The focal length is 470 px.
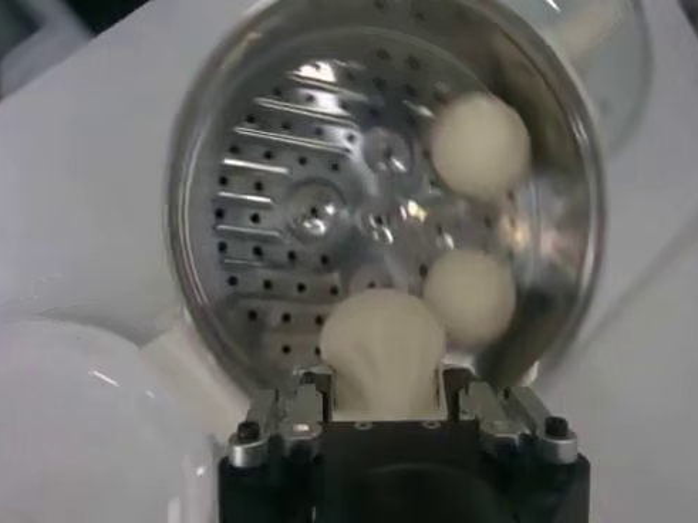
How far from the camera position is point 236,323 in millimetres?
334

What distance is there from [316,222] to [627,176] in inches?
18.13

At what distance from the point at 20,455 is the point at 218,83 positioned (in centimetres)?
38.6

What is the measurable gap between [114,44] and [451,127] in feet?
1.081

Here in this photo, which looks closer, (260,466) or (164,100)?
(260,466)

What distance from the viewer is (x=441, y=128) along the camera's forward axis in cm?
35.8

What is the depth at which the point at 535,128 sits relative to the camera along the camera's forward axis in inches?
13.90

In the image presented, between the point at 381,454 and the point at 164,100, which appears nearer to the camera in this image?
the point at 381,454

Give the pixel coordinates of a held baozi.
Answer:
(380, 344)

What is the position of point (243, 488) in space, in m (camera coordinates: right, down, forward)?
(-0.031, 0.066, 0.136)

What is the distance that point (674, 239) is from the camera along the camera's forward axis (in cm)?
60.7

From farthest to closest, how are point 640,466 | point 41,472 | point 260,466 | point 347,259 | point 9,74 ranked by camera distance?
point 9,74 → point 640,466 → point 41,472 → point 347,259 → point 260,466

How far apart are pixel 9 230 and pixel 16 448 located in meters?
0.197

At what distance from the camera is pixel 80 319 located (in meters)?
0.442

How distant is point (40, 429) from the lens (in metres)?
0.432

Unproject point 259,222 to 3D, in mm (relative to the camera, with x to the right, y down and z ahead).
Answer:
(-64, -28, 339)

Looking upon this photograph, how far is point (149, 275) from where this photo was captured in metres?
0.457

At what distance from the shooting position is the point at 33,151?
0.433 metres
